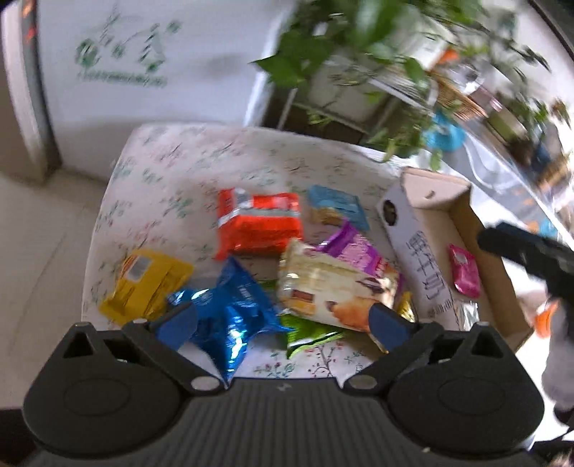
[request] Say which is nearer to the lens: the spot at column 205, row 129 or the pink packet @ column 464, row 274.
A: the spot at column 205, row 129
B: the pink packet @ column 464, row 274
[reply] B
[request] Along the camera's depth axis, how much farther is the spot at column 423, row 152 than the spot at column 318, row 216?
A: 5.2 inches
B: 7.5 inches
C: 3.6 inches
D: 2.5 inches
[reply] B
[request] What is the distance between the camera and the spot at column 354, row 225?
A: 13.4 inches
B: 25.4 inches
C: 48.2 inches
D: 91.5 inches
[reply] A
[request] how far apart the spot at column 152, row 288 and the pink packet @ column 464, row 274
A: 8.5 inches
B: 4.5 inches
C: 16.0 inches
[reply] C
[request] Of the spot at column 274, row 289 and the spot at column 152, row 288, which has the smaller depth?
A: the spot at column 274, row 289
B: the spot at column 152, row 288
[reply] B
